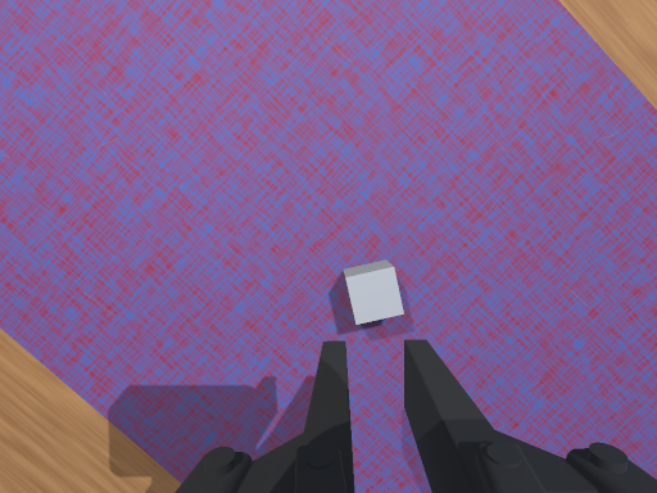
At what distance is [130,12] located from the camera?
0.618ft

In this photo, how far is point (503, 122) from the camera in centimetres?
19.6

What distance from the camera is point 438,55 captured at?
7.57 inches

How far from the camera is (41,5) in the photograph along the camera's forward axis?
18.8 centimetres

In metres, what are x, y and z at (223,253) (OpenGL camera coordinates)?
(-0.057, -0.004, -0.202)

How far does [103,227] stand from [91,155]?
0.126ft

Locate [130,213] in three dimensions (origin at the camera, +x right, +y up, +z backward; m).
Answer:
(-0.107, 0.018, -0.199)

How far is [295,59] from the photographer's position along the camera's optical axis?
0.19 meters

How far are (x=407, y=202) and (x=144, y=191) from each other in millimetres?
142

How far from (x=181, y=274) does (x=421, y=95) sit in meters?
0.16

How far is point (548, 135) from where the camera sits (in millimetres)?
197

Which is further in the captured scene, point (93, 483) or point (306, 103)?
point (93, 483)

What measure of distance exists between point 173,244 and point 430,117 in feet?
0.51

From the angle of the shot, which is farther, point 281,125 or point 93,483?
point 93,483

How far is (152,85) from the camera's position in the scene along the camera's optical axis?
0.631 ft

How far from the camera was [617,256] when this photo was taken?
20.4 centimetres

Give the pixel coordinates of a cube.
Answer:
[374, 292]
